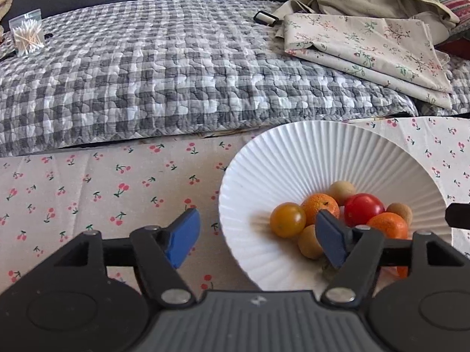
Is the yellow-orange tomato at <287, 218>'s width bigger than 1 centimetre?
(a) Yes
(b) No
a
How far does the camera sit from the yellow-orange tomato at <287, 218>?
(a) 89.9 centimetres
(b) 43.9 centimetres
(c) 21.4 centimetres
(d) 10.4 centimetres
c
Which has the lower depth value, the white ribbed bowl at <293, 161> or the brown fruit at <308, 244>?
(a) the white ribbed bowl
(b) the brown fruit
b
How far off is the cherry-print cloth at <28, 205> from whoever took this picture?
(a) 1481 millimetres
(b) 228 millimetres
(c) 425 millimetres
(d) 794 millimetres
b
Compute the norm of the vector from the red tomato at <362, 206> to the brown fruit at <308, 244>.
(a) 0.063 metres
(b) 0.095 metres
a
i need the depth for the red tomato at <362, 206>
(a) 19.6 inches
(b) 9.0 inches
b
